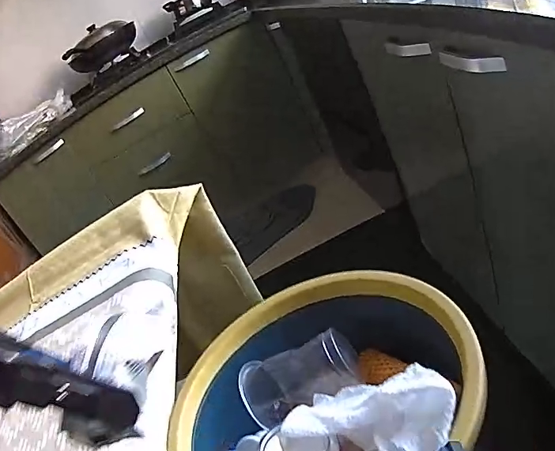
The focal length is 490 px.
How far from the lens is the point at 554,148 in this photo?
0.482 m

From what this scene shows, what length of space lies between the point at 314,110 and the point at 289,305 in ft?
4.876

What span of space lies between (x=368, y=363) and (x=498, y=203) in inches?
18.03

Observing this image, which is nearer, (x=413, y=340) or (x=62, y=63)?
(x=413, y=340)

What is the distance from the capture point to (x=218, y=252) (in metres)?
0.625

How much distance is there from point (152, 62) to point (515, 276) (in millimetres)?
1522

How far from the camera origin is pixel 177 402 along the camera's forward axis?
35.6cm

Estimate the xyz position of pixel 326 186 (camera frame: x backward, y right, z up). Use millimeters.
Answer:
(-1980, 194, 160)

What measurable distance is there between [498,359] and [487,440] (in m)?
0.197

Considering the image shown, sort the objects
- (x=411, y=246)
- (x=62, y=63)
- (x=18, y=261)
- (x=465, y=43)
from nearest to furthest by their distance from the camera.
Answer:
(x=465, y=43), (x=411, y=246), (x=18, y=261), (x=62, y=63)

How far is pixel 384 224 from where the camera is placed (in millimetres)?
1574

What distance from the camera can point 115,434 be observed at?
0.640 feet

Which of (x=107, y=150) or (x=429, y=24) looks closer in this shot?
(x=429, y=24)

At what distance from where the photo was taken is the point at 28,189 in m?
1.829

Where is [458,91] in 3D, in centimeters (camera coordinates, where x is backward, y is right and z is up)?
(-64.9, 25.0, 20.3)

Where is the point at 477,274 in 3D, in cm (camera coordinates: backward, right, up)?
(-95.9, 41.9, -9.2)

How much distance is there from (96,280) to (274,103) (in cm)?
153.9

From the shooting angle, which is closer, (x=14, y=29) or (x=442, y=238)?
(x=442, y=238)

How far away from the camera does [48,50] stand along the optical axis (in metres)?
2.096

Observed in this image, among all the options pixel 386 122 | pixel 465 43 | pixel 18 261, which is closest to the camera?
pixel 465 43

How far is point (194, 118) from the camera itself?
6.193ft

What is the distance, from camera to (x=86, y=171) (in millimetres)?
1868

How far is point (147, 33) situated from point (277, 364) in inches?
86.44
